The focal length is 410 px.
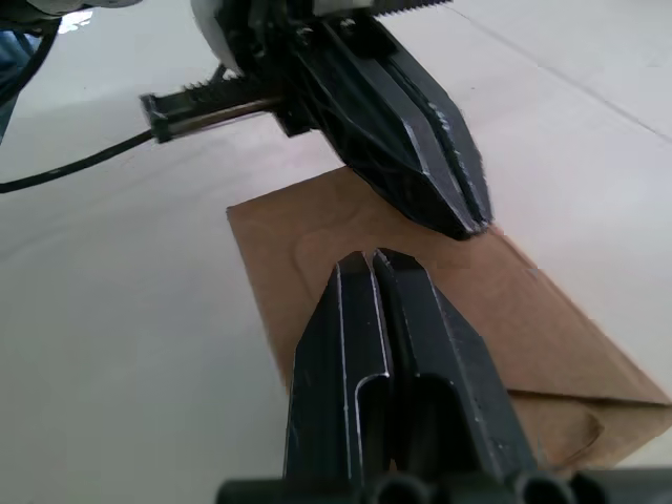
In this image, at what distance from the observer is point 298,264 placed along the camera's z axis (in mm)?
115

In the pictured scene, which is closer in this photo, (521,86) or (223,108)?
(223,108)

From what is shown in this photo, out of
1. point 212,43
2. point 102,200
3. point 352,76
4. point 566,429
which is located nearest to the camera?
point 566,429

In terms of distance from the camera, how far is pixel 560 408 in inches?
3.27

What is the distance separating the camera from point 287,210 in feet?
0.415

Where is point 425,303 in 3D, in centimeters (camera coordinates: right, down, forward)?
(1.7, 1.1, 7.9)

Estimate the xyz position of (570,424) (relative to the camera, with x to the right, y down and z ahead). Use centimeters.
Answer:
(4.7, 3.5, 8.1)

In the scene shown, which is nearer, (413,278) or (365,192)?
(413,278)

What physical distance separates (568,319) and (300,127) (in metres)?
0.099

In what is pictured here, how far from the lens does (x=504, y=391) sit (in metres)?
0.064

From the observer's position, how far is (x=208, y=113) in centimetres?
12.2

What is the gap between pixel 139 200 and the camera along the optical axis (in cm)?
23.1

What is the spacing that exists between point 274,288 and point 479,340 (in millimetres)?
58

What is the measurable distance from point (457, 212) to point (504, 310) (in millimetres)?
26

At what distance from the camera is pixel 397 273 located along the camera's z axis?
91mm

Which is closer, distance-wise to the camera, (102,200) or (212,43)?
(212,43)

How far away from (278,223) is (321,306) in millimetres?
52

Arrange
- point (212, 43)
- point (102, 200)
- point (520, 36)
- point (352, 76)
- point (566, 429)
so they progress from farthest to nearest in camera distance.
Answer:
point (520, 36) > point (102, 200) > point (212, 43) > point (352, 76) > point (566, 429)

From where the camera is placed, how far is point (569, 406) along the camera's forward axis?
0.272 ft

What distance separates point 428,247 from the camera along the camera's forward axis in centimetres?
10.8

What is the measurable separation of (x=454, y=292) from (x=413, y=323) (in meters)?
0.033

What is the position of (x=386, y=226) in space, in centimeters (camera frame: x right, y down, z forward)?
(1.4, -0.6, 11.6)

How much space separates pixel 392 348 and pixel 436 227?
1.63 inches
